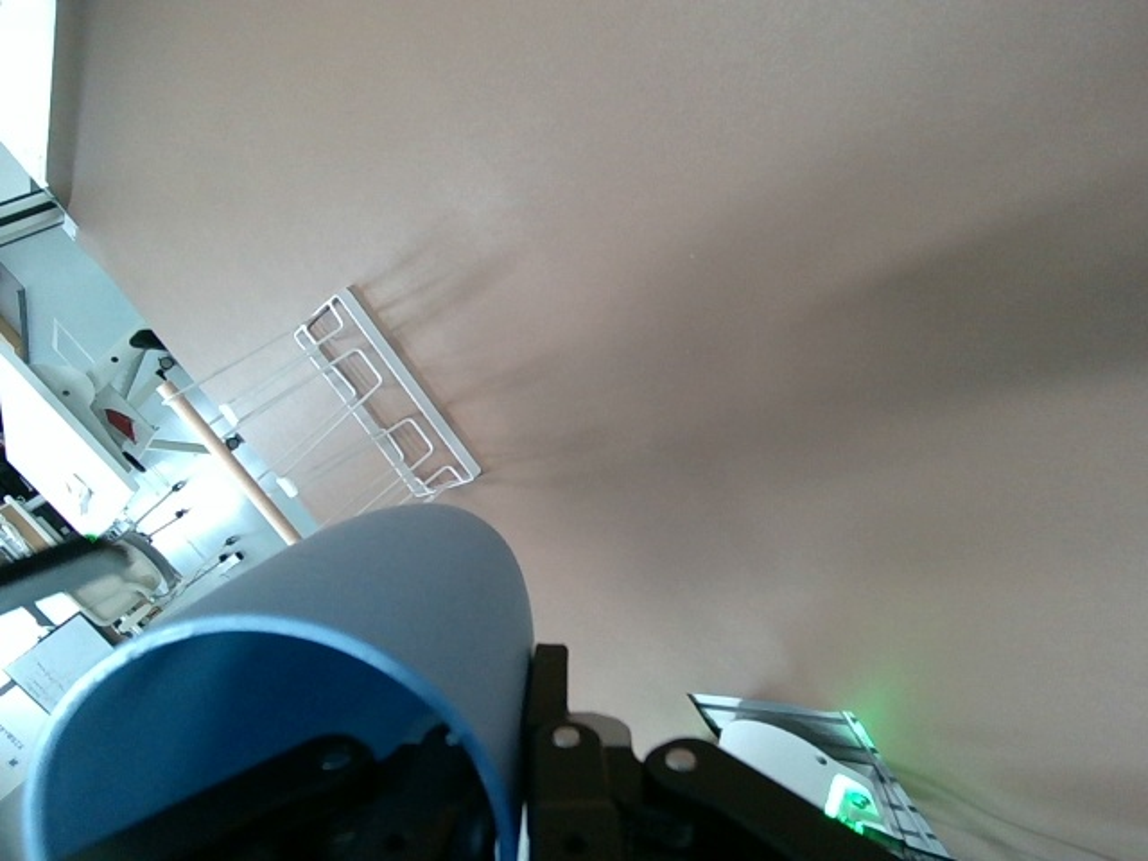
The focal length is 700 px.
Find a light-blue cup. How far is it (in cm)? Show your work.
Location: (384, 628)
Endpoints: (79, 683), (524, 683)
Size in the image = 524 - 79 = 445 px
Real size ≈ 7.2 cm
Distance = focal length · real size / size in the image = 700 · 7.2 / 445 = 11.3 cm
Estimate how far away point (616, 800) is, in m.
0.10
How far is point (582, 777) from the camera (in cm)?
10.5
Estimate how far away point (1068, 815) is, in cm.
52.3
